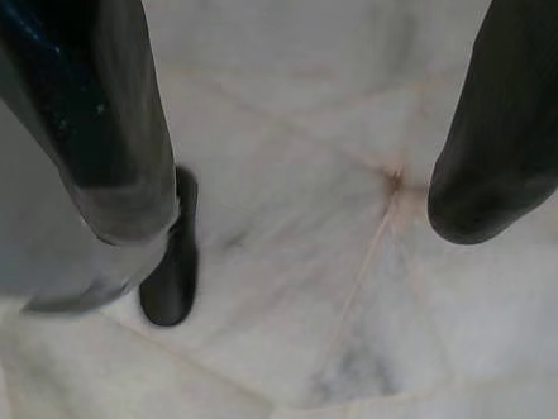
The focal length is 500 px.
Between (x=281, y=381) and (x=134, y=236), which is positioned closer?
(x=134, y=236)

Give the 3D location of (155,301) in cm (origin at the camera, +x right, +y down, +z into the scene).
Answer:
(-14.4, 10.7, 56.9)

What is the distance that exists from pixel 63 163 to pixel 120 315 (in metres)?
0.55

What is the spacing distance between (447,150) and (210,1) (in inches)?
23.82

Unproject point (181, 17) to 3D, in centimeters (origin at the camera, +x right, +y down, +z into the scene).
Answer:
(-12.2, -23.9, 62.6)

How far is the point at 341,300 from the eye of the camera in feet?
1.96

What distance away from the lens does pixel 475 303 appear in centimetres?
61.0

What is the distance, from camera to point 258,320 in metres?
0.59

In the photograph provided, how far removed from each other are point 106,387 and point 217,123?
34.1 centimetres

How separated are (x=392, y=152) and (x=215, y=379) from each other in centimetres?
34.8

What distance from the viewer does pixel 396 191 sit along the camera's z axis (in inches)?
24.34

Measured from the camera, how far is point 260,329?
1.929 ft

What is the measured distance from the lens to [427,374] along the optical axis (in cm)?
59.5

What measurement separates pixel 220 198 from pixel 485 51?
53.6 cm

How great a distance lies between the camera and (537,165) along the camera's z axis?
7.1cm

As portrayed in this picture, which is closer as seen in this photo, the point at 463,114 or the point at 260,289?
the point at 463,114

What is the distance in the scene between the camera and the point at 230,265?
59.5cm

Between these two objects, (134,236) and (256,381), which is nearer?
(134,236)

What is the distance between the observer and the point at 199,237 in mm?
597

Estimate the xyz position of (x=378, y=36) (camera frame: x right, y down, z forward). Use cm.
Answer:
(12.6, -21.9, 64.1)

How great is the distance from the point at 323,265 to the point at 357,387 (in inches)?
5.95
